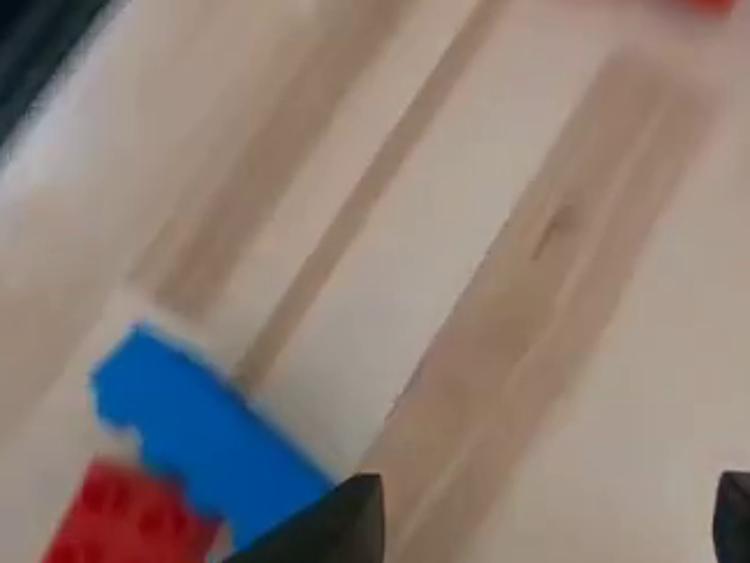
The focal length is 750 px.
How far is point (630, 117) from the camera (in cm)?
22.4
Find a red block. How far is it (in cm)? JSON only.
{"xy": [130, 545], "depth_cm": 17.9}
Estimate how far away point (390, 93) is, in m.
0.226
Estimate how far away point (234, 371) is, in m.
0.211
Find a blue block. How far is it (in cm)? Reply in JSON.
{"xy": [248, 478], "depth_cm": 17.4}
